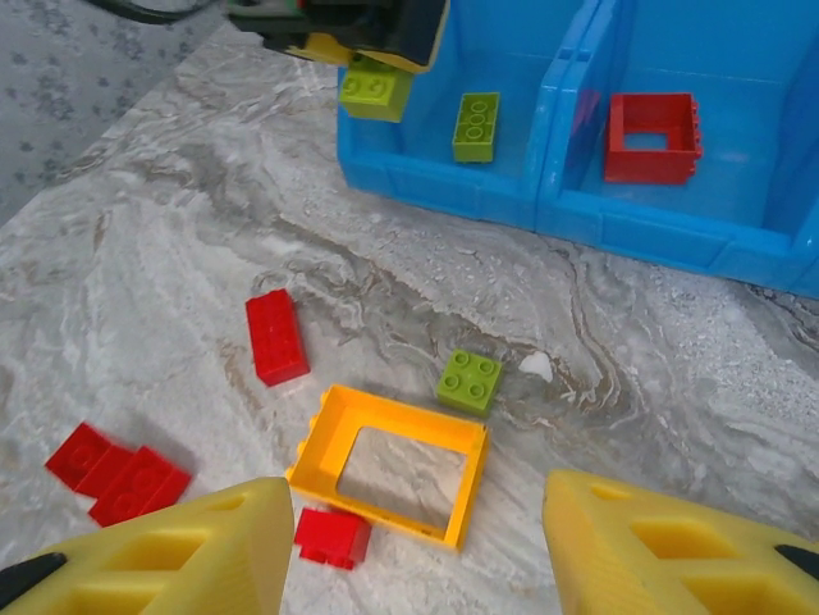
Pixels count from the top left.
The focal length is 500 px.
What's the depth to the orange-yellow frame brick at (348,410) (m)? Just the number. 0.317
What's the depth to the bright blue plastic bin (m)? Just the number. 0.285
What's the depth to the small red lego at (279,358) (m)? Just the number. 0.330
What's the depth to the green brick at (470,378) (m)? Just the number. 0.300
I'm curious how wide the green brick at (470,378) is. Use m. Just the number. 0.032
